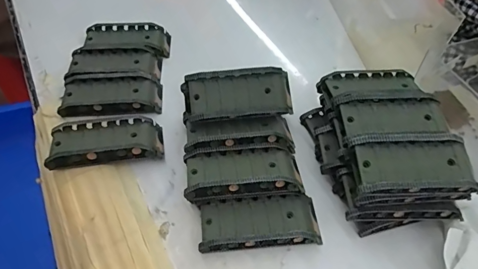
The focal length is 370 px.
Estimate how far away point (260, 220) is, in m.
0.29
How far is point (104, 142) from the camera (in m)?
0.33
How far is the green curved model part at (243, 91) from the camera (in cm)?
34.2
